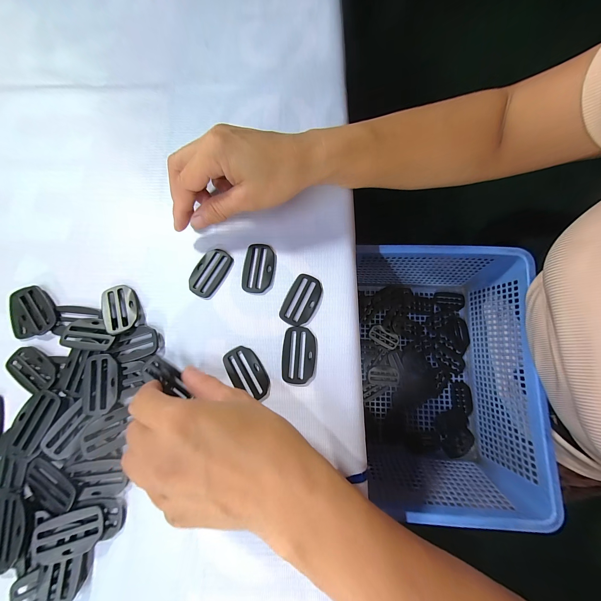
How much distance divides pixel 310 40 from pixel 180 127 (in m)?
0.187

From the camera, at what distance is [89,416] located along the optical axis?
200 millimetres

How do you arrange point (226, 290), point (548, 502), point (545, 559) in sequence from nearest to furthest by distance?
1. point (226, 290)
2. point (548, 502)
3. point (545, 559)

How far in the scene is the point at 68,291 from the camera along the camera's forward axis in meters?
0.234

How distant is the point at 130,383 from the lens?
0.210m

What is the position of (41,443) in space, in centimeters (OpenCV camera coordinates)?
(-19.7, 10.9, 19.4)

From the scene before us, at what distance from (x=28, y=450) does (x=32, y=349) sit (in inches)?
3.16

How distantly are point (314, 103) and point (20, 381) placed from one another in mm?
388

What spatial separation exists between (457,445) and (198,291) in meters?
0.403

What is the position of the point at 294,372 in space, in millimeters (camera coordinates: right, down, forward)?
(-5, 60, 213)

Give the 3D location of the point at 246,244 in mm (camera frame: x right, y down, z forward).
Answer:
(-51, -53, 240)

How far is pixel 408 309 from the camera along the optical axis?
0.402 m

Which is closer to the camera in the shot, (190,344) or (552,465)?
(190,344)

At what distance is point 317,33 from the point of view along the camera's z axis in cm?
30.0

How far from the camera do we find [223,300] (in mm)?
227

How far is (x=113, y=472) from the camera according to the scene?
0.197 m

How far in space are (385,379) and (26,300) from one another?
420mm

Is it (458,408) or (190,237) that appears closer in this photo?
(190,237)

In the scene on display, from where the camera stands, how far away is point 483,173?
10.81 inches

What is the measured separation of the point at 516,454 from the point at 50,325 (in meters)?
0.505

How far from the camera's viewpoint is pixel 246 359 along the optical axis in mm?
216

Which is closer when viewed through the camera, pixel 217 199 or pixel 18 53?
pixel 217 199

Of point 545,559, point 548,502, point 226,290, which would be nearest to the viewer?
point 226,290
